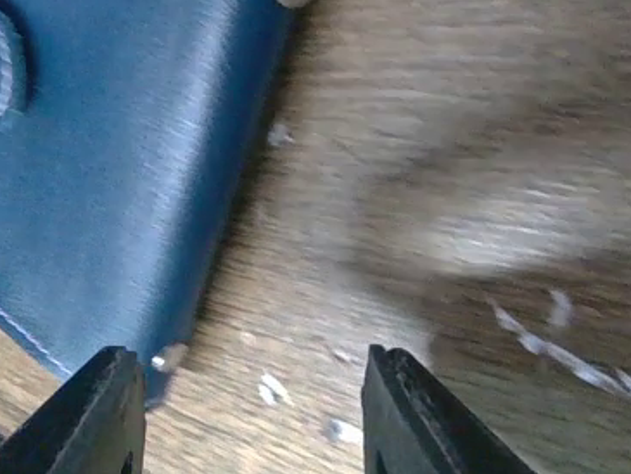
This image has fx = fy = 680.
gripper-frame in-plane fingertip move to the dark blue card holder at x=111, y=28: 22mm left and 44mm up.
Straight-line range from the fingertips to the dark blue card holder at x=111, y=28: 57mm.
